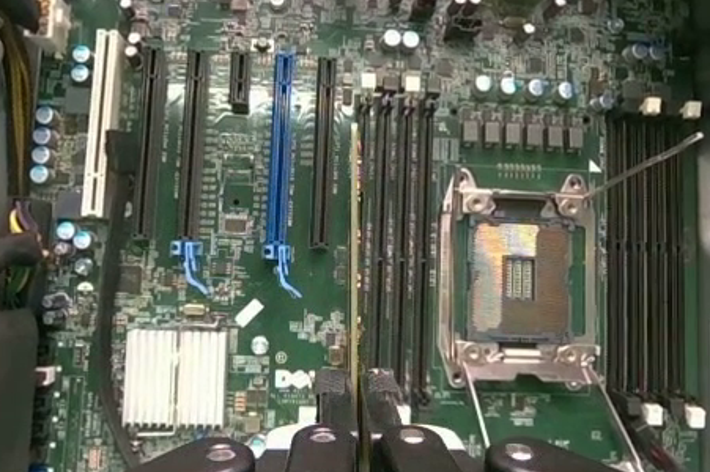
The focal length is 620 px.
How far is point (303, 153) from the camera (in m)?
0.295
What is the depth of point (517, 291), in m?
0.293
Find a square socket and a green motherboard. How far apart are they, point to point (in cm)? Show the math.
Square socket: pixel (520, 279), depth ≈ 29.4 cm
Green motherboard: pixel (233, 225), depth ≈ 28.9 cm
Gap in the image plane ≈ 13.8 cm
Depth gap = 29.4 - 28.9 = 0.5 cm
Straight-line distance = √(gap in the image plane² + depth gap²) = √(13.8² + 0.5²) = 13.8 cm
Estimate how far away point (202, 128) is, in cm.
29.2
